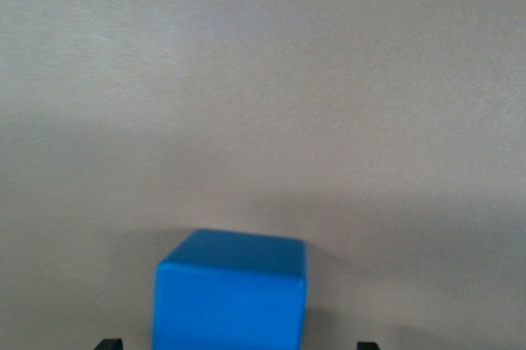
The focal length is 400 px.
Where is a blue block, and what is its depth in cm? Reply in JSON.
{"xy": [230, 288], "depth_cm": 13.0}
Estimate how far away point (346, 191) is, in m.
0.167
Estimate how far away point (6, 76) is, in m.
0.168
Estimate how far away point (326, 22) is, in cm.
15.6
